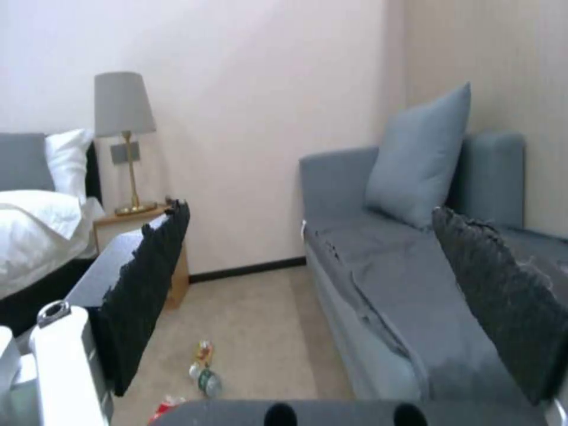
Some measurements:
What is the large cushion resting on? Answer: The large cushion is resting on the grey sofa.
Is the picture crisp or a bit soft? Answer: A bit soft
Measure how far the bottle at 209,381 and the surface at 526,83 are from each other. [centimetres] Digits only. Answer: 144
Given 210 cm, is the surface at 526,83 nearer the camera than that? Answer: yes
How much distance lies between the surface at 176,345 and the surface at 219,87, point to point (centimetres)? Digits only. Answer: 121
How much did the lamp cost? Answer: Can't tell from the photo
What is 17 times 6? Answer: It's 102
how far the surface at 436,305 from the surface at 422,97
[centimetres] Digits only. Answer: 140
